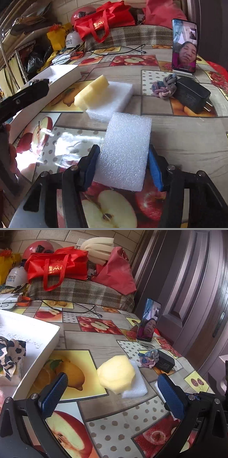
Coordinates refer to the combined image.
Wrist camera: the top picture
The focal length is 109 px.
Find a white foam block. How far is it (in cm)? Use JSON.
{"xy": [125, 150], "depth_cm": 10.9}
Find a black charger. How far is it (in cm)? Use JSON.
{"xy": [191, 94], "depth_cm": 15.2}
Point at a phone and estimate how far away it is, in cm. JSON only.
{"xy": [184, 47], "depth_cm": 20.9}
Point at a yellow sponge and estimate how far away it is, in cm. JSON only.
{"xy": [90, 94], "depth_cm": 15.4}
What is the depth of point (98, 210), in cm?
8.6
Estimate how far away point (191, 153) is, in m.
0.118
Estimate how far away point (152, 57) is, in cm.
34.8
